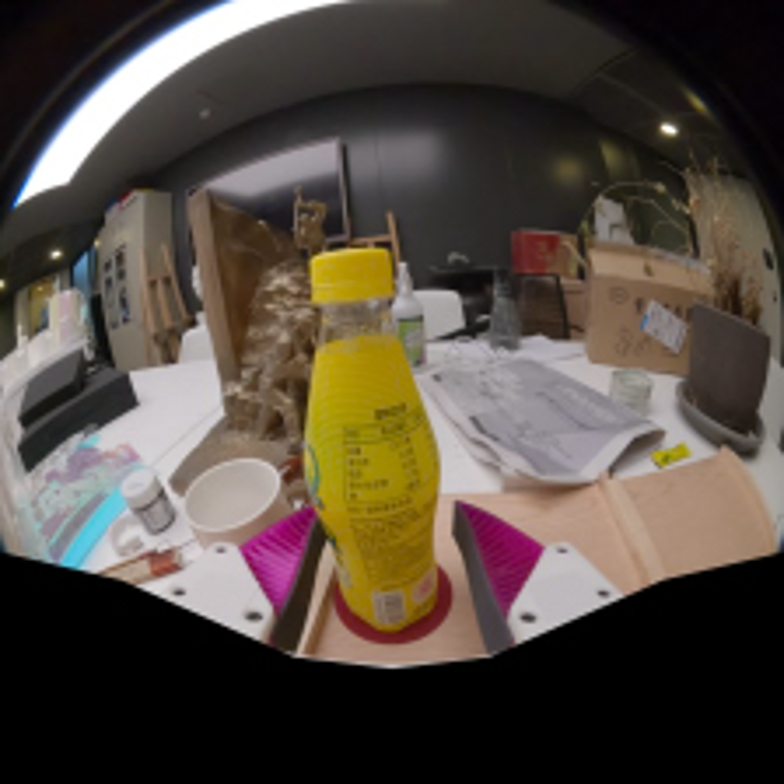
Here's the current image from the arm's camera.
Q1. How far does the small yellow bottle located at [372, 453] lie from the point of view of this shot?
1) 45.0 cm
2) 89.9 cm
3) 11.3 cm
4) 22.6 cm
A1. 3)

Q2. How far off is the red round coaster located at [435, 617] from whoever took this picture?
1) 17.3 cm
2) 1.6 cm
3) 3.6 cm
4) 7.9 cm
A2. 1)

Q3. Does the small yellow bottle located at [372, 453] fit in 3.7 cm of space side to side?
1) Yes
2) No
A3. 2)

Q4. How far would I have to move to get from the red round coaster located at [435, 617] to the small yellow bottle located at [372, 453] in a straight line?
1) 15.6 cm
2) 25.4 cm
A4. 1)

